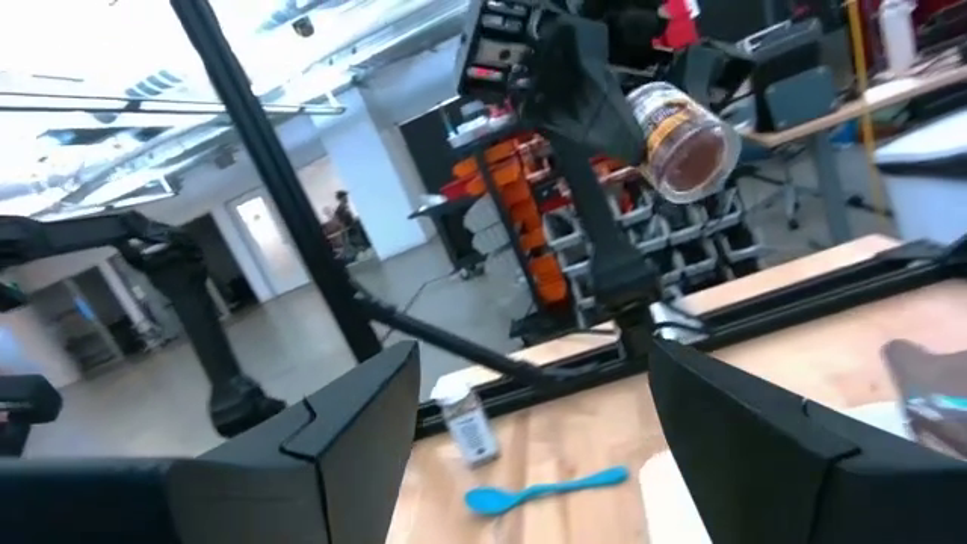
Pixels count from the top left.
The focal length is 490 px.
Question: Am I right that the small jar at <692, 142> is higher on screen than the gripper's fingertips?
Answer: Yes.

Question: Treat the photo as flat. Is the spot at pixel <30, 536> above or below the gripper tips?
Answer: Below.

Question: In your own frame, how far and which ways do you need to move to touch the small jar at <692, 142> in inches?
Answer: 3.1 in to the right, then 1.4 in up, then 4.8 in forward.

